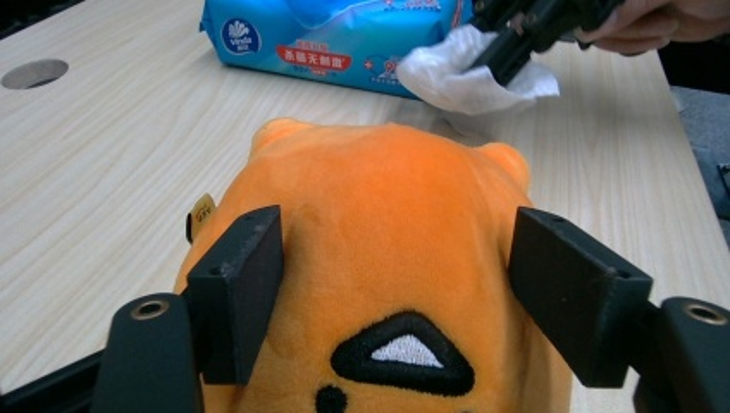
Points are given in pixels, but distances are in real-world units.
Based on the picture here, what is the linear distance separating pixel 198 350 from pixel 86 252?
187mm

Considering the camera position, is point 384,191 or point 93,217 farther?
point 93,217

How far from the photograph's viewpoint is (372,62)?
27.7 centimetres

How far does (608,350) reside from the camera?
0.068 metres

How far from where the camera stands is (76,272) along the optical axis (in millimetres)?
194

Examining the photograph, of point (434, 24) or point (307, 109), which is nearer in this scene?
point (434, 24)

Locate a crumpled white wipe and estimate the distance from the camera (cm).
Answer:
(448,78), 19.1 cm

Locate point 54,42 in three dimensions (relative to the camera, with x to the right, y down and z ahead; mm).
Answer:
(-298, -158, 356)

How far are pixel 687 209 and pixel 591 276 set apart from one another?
218 mm

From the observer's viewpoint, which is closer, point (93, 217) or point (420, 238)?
point (420, 238)

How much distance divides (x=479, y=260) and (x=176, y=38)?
0.384m

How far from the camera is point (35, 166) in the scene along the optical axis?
0.246 meters

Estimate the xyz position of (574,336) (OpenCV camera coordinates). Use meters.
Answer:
(0.041, 0.026, 0.073)

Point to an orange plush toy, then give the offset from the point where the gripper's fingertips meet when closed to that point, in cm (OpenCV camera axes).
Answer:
(388, 198), offset (-0.4, -0.9, -1.8)

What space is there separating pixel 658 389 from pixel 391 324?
4.9 cm

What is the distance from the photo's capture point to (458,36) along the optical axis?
0.196 metres

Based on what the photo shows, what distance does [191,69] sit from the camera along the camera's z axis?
12.72 inches

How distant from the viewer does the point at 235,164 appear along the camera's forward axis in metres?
0.247

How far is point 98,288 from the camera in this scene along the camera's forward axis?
188 mm
